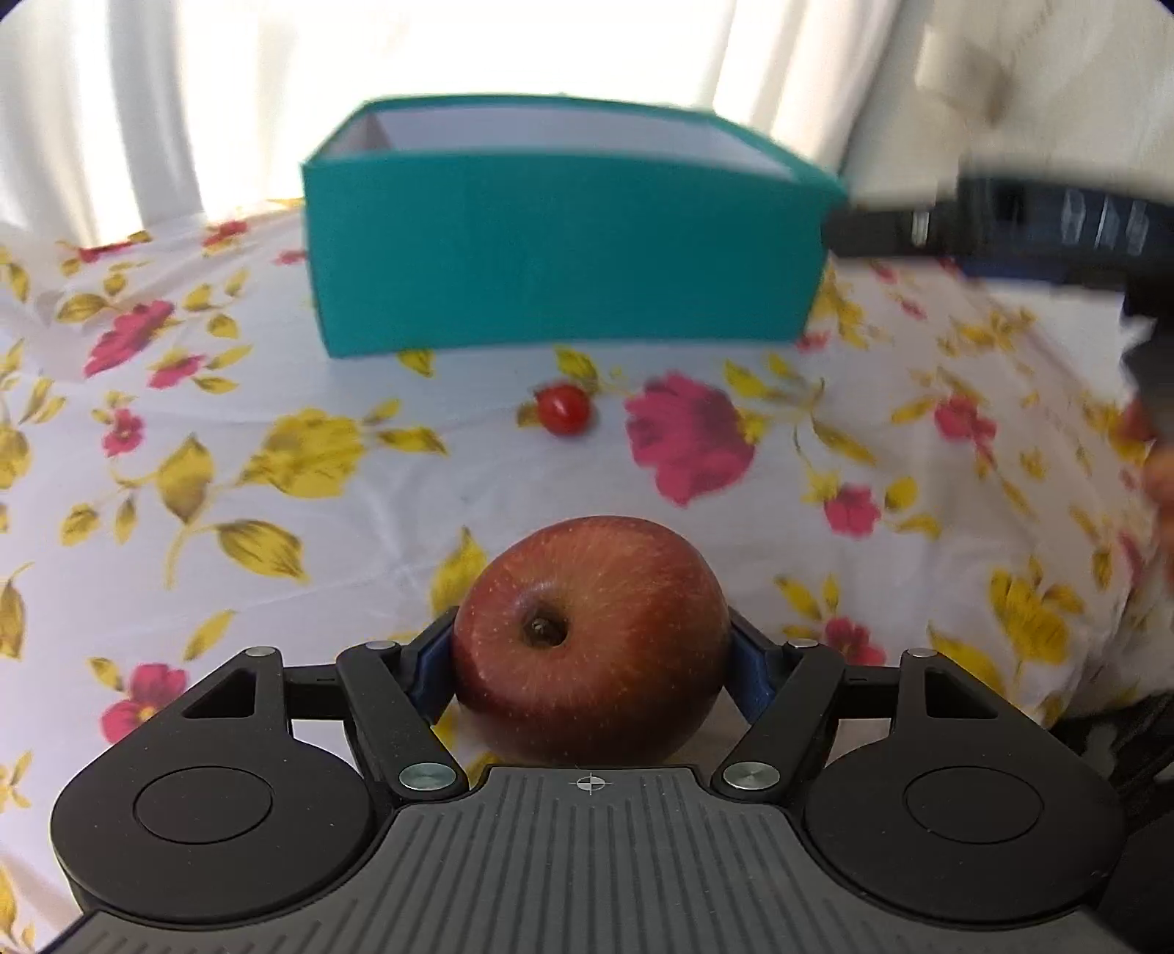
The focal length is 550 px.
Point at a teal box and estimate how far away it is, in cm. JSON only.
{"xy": [462, 220], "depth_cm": 22.5}
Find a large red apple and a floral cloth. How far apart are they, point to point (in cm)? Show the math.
Large red apple: pixel (593, 637), depth ≈ 10.4 cm
Floral cloth: pixel (210, 488), depth ≈ 20.0 cm
Difference across the image ≈ 16.9 cm
Depth difference = 20.0 - 10.4 = 9.6 cm
Straight-line distance = sqrt(difference across the image^2 + depth difference^2) = sqrt(16.9^2 + 9.6^2) = 19.4 cm
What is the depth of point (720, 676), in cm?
11.0
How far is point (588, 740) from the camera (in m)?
0.098
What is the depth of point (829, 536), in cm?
22.1
